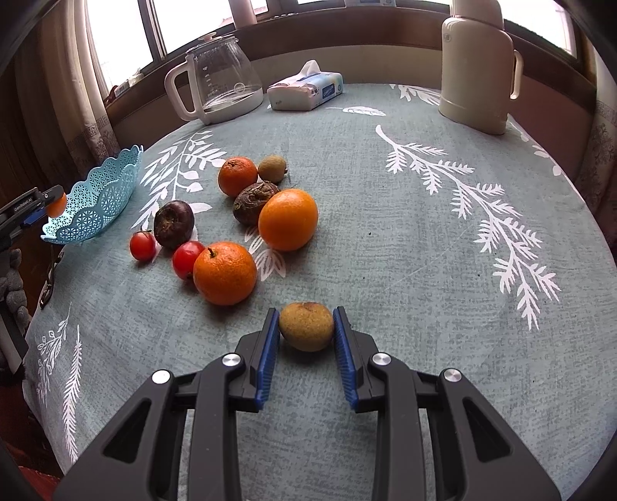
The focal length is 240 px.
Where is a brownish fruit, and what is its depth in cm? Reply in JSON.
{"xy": [307, 326], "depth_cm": 10.7}
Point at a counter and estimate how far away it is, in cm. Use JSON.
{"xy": [405, 239], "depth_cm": 15.0}
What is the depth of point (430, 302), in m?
0.121
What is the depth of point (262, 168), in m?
0.210
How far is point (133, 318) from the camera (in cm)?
14.5
